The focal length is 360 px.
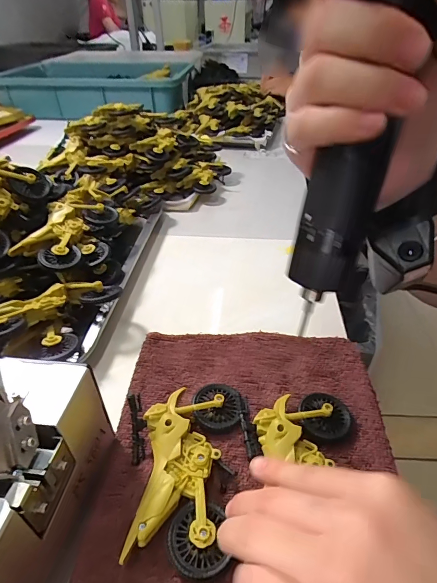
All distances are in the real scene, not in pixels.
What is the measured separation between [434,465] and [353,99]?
44.68 inches

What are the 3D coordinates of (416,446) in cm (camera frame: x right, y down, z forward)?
(57.4, 45.0, 100.6)

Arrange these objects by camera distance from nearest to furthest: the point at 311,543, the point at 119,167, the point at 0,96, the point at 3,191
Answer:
1. the point at 311,543
2. the point at 3,191
3. the point at 119,167
4. the point at 0,96

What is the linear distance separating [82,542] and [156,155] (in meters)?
0.489

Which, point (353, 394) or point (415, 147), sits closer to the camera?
point (415, 147)

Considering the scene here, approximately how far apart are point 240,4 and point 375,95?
2.309 meters

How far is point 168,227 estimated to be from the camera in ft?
1.678

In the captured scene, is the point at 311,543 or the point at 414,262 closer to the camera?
the point at 311,543

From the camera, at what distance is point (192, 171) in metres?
0.575

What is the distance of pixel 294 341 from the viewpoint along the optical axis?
31.5 centimetres

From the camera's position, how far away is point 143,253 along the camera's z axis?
44.2 centimetres

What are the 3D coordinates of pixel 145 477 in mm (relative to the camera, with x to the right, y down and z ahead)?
(-46, 118, 225)

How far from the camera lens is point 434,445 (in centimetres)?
100.9

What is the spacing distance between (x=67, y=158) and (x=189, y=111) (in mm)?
359

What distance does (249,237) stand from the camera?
0.492 meters

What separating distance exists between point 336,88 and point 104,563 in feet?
0.837

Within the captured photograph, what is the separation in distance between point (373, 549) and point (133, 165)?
1.804ft

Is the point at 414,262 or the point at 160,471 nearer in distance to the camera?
the point at 414,262

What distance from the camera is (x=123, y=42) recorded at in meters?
1.592

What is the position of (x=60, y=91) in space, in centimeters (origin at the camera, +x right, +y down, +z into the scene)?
(-38.0, -48.0, 91.5)

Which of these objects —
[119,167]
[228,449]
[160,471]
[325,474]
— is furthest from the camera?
[119,167]

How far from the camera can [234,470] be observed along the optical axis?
0.755 ft

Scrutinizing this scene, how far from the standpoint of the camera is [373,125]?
14.8 cm
